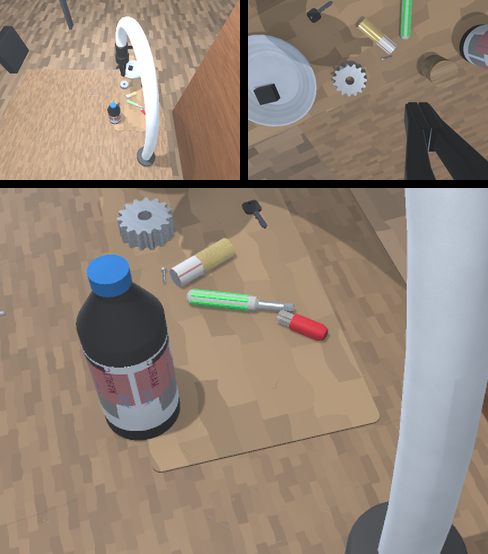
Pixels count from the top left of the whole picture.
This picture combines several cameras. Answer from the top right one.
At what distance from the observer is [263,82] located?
14.03 inches

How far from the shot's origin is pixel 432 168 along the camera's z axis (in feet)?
1.458

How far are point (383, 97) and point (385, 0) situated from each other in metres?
0.171

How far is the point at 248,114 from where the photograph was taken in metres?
0.359

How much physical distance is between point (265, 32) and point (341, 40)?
5.08 inches

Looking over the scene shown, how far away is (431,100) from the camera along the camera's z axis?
1.266 feet

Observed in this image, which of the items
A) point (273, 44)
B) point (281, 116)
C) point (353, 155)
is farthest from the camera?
point (353, 155)

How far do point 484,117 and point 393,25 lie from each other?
10.45 inches

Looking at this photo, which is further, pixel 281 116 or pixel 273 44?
pixel 281 116

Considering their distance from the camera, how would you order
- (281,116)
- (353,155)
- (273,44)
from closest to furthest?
(273,44) < (281,116) < (353,155)

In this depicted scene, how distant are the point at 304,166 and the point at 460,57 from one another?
1.243 meters

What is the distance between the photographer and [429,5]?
32.3 cm

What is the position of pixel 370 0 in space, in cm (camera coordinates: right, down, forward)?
(0.5, -14.6, 31.8)

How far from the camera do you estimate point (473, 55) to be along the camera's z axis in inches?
12.07

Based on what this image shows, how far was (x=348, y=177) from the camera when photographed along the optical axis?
446 mm

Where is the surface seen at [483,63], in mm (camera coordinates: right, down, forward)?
(170, -39, 289)

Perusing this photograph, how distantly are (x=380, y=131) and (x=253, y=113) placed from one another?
0.246m

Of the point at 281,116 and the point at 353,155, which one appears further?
the point at 353,155

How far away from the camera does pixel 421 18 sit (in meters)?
0.330

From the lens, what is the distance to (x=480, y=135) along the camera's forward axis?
417mm

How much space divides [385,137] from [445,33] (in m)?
0.232

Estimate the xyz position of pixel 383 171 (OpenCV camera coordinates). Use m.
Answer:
(0.035, 0.186, 0.444)
